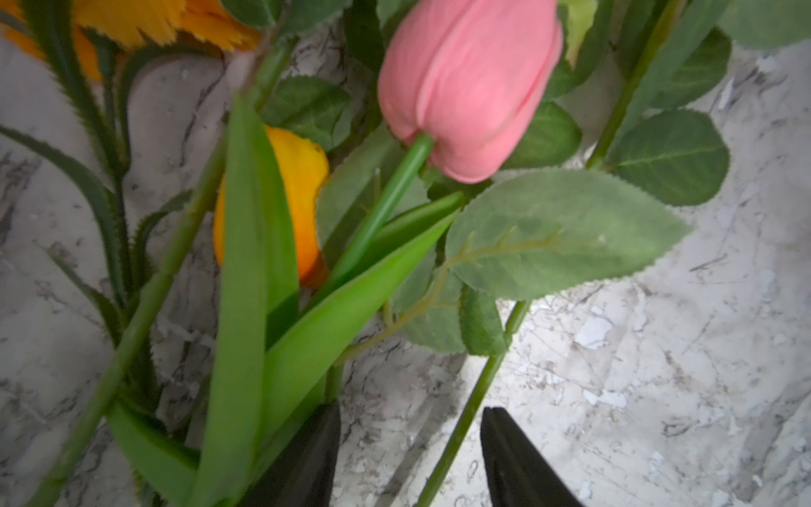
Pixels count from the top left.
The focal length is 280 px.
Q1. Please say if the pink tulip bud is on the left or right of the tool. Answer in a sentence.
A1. To center on the pink tulip bud, the arm must translate right.

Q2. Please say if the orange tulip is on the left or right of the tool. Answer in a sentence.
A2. To center on the orange tulip, the arm must translate left.

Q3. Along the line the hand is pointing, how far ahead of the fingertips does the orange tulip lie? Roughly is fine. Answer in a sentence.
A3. For the fingertips to be even with the orange tulip, the arm must advance 15 mm.

